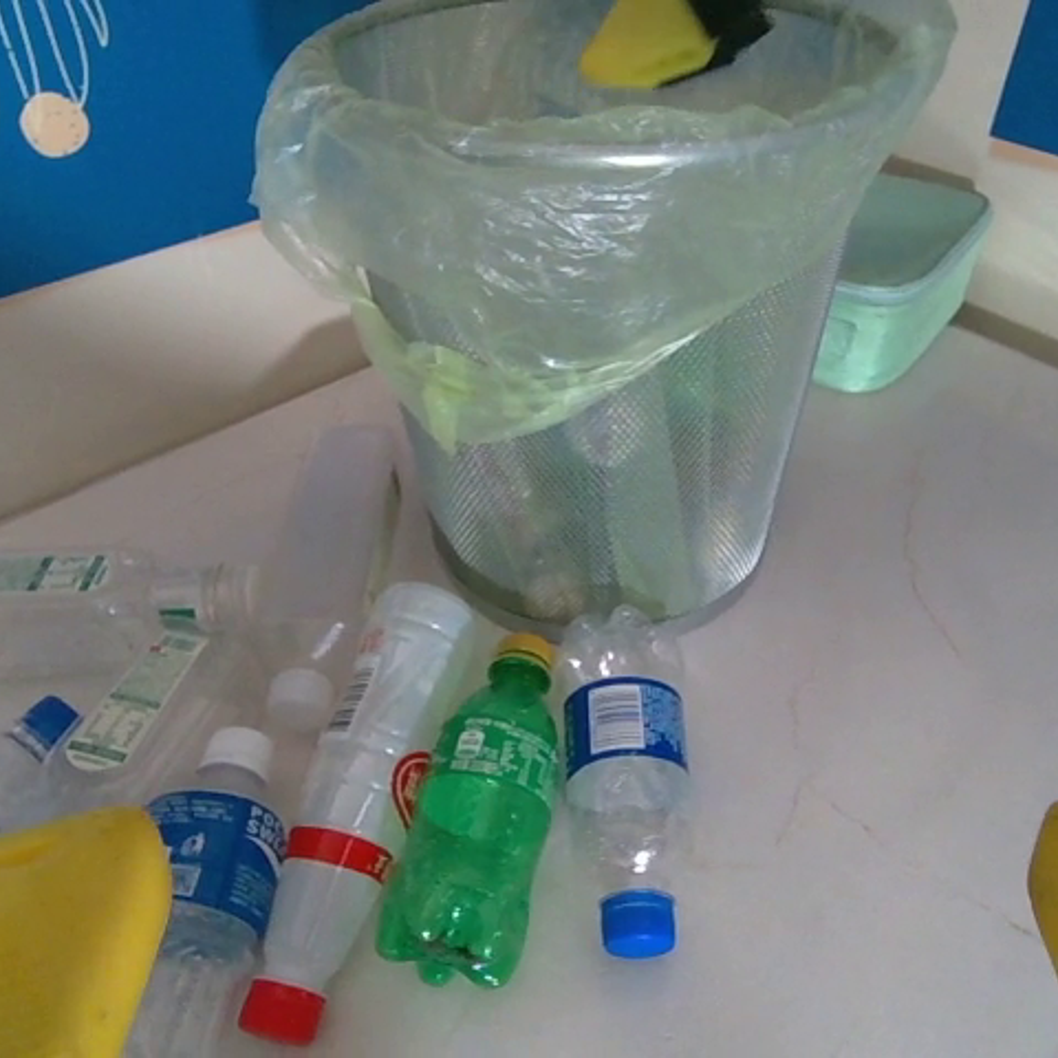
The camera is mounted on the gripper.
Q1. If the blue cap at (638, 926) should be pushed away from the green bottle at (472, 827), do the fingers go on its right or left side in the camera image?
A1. left

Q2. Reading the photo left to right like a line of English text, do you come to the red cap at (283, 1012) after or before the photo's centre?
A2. before

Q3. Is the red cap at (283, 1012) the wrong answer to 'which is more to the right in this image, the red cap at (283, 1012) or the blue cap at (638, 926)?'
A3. yes

